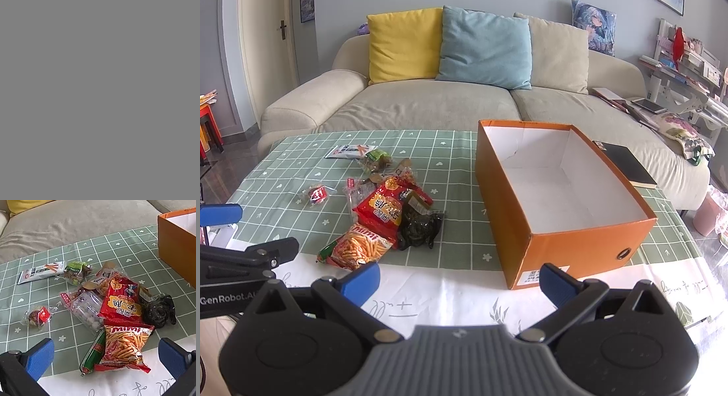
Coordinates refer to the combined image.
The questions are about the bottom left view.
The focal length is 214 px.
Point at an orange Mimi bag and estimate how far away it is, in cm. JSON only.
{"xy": [124, 346], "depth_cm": 28.9}
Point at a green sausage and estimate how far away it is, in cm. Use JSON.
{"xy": [94, 352], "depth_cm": 32.1}
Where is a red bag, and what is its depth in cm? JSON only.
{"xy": [121, 301], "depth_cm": 37.6}
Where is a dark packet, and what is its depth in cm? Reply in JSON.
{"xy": [157, 311], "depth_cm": 36.1}
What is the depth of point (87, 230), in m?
0.74
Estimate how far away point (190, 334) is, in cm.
34.3
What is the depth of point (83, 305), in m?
0.41
